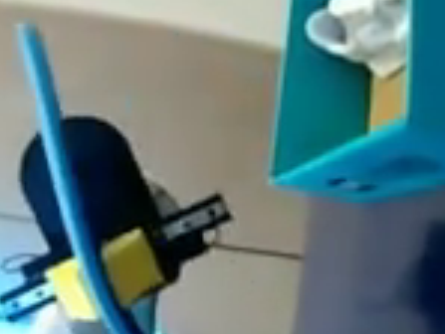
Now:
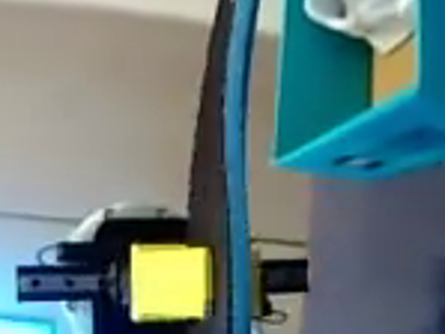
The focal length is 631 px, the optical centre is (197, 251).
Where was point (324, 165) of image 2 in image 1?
[318, 186]
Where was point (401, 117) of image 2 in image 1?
[391, 145]
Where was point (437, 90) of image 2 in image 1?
[425, 122]
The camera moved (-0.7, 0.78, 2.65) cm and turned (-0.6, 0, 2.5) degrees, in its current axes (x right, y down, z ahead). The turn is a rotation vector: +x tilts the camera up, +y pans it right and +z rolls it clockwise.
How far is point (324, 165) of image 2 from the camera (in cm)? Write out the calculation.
Match in image 1: (318, 186)
Lens distortion: small
Without the rotation = (318, 186) rotated by (0.6, 0, -2.5) degrees = (315, 174)
Disparity in x = 315 − 324 = -9 px, too small to triangulate
Depth by eye ≈ 75.0 cm
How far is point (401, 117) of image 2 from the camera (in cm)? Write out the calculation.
Match in image 1: (391, 145)
Lens distortion: too large to triangulate
Depth by eye ≈ 50.7 cm
